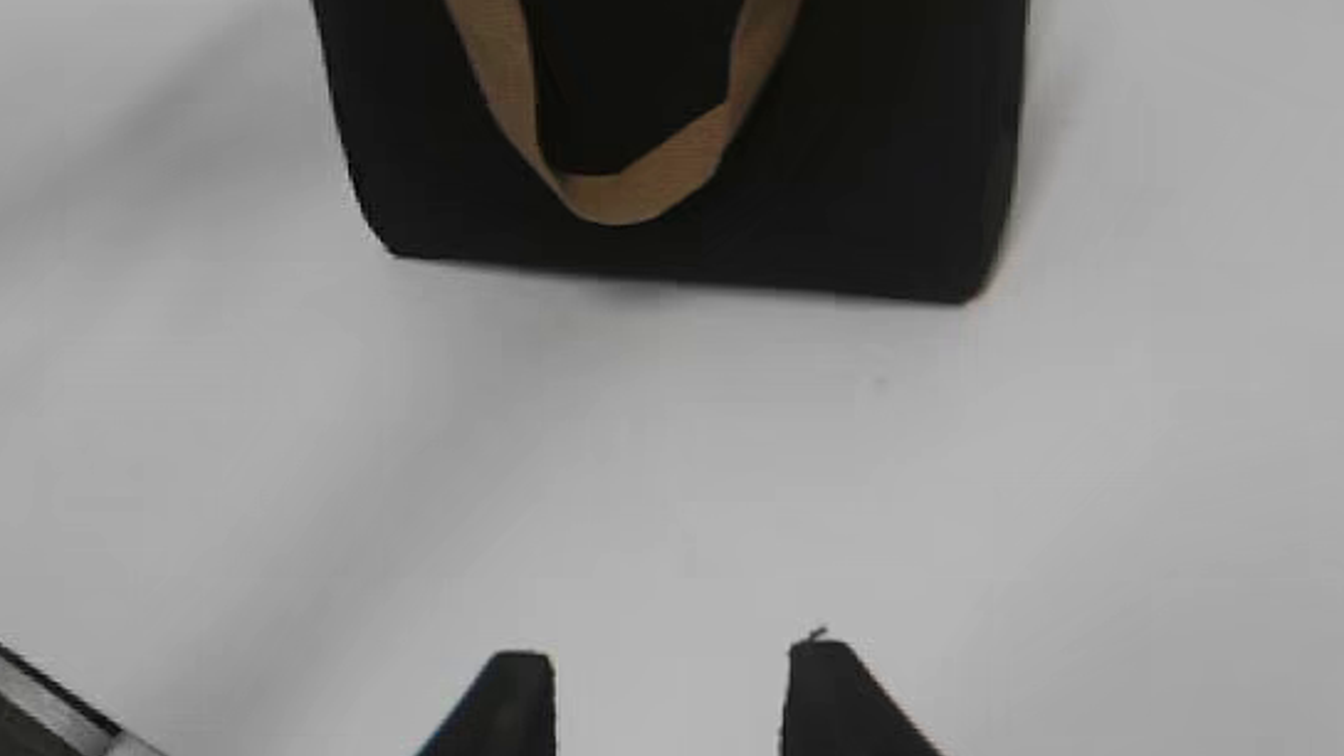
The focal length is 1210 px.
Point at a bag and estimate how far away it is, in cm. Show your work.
Pixel: (875, 122)
Edges: (337, 126), (1019, 126)
Span in pixels = 1019 - 337 = 682 px
Real span ~ 24.1 cm
Distance from the camera = focal length * real span / span in pixels = 1210 * 24.1 / 682 = 42.8 cm
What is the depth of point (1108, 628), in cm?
38.0
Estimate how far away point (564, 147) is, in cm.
42.4
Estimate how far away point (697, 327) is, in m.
0.464
